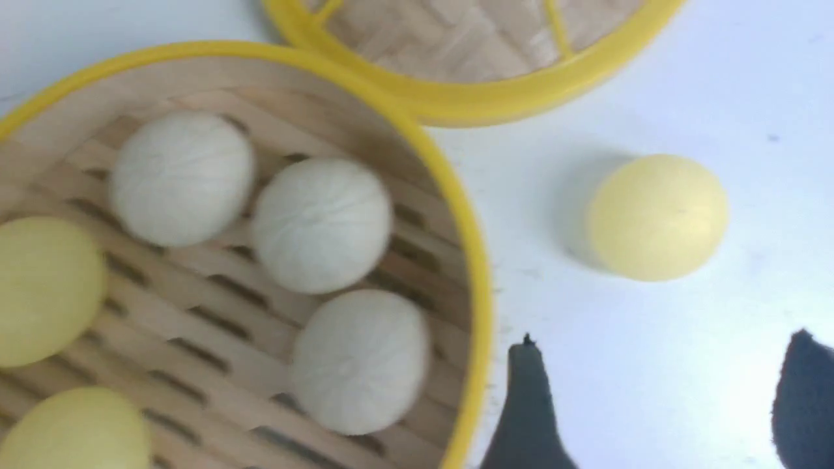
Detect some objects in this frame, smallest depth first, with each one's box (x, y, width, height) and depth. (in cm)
1. yellow bun: [0, 387, 151, 82]; 20.8 cm
2. yellow bun: [0, 217, 106, 150]; 21.4 cm
3. yellow bun: [588, 155, 140, 126]; 22.6 cm
4. bamboo steamer basket: [0, 42, 492, 427]; 24.1 cm
5. bamboo steamer lid: [264, 0, 419, 126]; 25.5 cm

